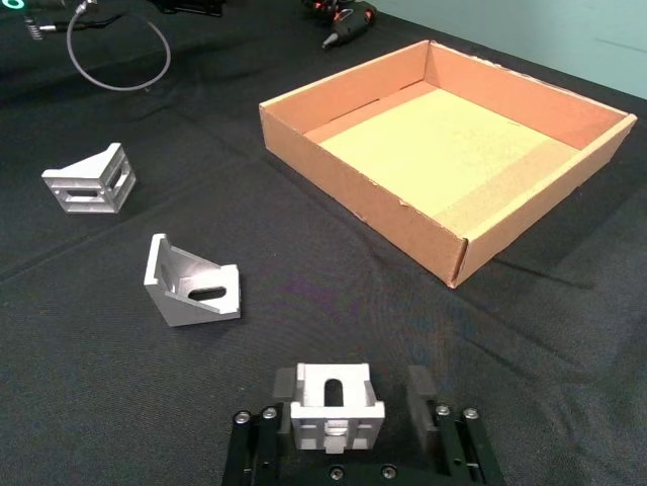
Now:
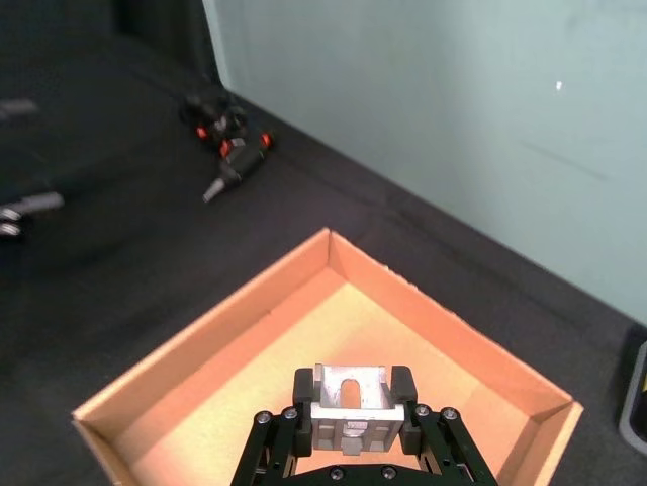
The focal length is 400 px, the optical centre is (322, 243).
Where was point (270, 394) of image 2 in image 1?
[384, 135]
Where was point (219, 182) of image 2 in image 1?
[335, 35]
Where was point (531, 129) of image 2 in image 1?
[606, 23]
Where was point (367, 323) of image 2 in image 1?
[457, 108]
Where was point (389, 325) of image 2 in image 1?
[475, 109]
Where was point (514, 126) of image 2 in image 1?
[589, 24]
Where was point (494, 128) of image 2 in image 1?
[569, 30]
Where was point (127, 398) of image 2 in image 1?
[289, 111]
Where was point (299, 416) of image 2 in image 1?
on the gripper
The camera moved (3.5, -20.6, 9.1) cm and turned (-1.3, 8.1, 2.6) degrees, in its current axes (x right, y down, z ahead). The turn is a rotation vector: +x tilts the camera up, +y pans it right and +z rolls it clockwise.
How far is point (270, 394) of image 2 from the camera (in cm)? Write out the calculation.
Match in image 1: (384, 135)
Lens distortion: small
Corrected for the turn = (384, 135) rotated by (1.3, -8.1, -2.6) degrees = (322, 125)
Shift in y = 125 - 394 = -269 px
Pixels from centre = 125 - 243 = -118 px
Depth = (focal length × move down - pixels from centre × move ahead) / shift = (400 × (-20.6) - (-118) × 9.1) / (-269) = (-8240 - (-1073.8)) / (-269) = -7166.2 / (-269) = 26.6 cm
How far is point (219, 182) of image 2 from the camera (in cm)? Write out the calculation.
Match in image 1: (335, 35)
Lens distortion: small
Corrected for the turn = (335, 35) rotated by (1.3, -8.1, -2.6) degrees = (268, 23)
Shift in y = 23 - 182 = -159 px
Pixels from centre = 23 - 243 = -220 px
Depth = (focal length × move down - pixels from centre × move ahead) / shift = (400 × (-20.6) - (-220) × 9.1) / (-159) = (-8240 - (-2002)) / (-159) = -6238 / (-159) = 39.2 cm
